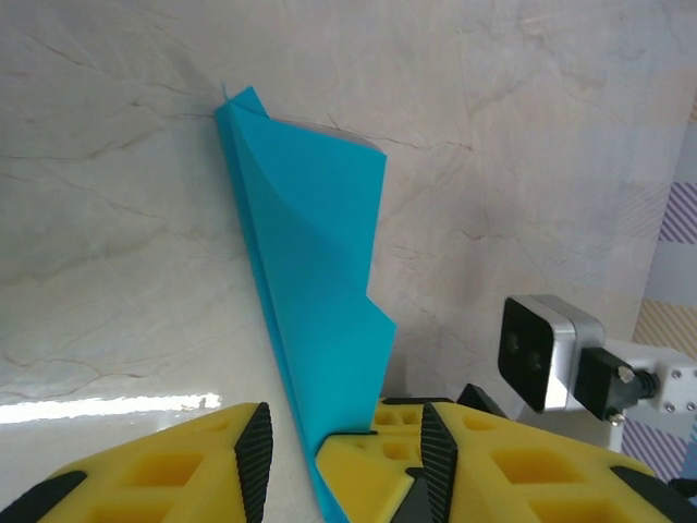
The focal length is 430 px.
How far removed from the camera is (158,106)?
0.407 ft

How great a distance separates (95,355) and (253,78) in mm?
100

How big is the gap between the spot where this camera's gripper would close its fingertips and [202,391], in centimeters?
7.7

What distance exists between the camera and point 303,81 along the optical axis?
0.15 metres

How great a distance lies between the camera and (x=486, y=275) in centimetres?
27.1

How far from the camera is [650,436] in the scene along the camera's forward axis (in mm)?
593

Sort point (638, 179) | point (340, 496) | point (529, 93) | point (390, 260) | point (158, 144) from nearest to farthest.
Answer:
point (158, 144) < point (340, 496) < point (390, 260) < point (529, 93) < point (638, 179)

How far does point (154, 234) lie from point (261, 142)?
0.05 metres

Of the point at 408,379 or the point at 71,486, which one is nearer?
the point at 71,486

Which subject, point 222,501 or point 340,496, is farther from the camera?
point 340,496

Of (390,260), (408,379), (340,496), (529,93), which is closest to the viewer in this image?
(340,496)

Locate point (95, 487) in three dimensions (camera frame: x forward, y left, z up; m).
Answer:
(0.060, 0.035, -0.032)

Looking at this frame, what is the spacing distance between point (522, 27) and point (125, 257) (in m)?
0.25

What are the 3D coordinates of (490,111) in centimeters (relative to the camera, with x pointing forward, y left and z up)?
(24.1, -8.4, 8.6)

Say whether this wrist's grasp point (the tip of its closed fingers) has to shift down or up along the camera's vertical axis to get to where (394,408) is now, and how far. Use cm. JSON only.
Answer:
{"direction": "down", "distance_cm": 3.3}

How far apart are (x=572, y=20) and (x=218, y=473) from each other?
13.65 inches

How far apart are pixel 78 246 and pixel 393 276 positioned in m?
0.14

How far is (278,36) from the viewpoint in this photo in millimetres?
145

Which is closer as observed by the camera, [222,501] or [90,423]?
[222,501]

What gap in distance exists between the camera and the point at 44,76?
10.5 cm

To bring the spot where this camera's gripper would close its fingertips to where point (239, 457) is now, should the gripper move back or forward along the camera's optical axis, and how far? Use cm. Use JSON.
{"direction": "back", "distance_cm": 2.3}

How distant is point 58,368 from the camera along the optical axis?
119 millimetres

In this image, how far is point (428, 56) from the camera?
0.20 metres

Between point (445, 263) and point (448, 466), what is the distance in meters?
0.17

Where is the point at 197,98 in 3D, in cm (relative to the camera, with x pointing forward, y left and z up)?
(13.1, 4.5, 5.1)

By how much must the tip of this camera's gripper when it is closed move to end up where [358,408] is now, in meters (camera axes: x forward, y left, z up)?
(0.090, -0.006, -0.027)

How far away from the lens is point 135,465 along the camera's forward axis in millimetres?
66
